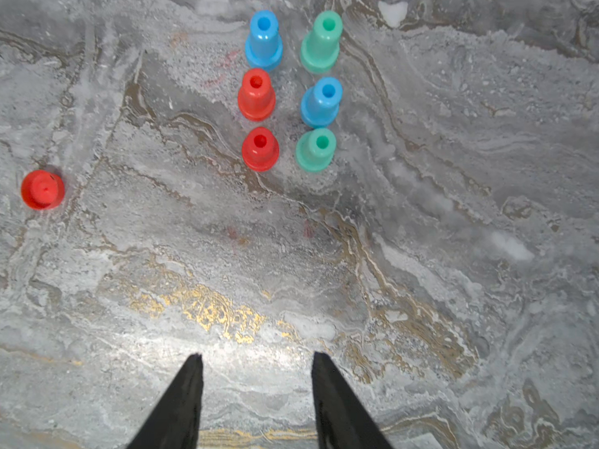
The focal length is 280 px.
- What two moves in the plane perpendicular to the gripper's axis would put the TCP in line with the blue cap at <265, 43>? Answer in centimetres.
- right by 0.1 centimetres, up by 10.0 centimetres
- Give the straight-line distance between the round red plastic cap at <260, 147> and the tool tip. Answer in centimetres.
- 12.0 centimetres
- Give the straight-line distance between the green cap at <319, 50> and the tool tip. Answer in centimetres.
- 17.3 centimetres
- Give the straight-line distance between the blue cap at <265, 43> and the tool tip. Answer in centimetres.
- 16.6 centimetres
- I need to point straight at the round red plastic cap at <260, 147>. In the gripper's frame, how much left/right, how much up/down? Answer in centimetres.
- left by 0.2 centimetres, up by 4.5 centimetres
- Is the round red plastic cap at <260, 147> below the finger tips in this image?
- no
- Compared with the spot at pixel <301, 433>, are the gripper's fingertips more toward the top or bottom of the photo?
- top
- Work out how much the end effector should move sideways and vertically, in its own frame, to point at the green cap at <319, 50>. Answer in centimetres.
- right by 3.6 centimetres, up by 9.7 centimetres
